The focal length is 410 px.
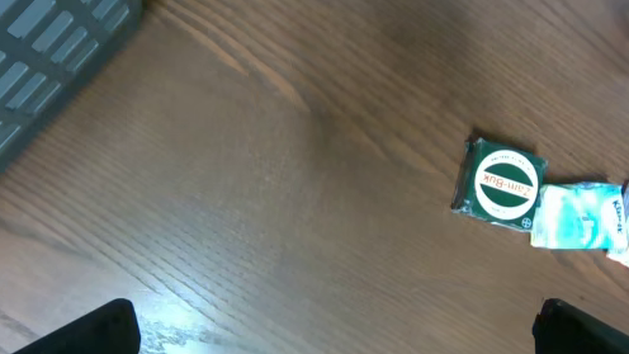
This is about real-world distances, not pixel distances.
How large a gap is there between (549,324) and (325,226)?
0.249 metres

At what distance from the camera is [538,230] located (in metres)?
0.327

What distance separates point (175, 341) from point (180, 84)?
19.8cm

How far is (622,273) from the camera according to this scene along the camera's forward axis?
356mm

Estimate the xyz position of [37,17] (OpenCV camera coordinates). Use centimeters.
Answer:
(-13.9, -8.0, 21.2)

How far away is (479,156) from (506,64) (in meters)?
0.101

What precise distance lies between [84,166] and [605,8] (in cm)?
48.1

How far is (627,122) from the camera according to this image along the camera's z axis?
0.369m

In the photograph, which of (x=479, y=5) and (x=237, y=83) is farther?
(x=479, y=5)

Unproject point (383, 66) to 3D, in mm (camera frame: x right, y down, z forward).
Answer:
(59, -94, 349)

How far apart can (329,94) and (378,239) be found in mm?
126

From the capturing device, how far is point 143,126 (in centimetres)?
32.4

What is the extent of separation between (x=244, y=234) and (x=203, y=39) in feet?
0.521

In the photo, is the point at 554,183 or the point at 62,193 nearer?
the point at 62,193

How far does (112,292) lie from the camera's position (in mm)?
312

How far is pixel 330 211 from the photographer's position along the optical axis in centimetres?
33.4

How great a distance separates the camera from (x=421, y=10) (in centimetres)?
35.7

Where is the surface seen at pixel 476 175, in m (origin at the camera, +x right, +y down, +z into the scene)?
(0.129, -0.001, 0.322)

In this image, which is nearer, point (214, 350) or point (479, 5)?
point (214, 350)

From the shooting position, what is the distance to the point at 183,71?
0.331 metres

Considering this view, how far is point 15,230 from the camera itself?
0.309 metres
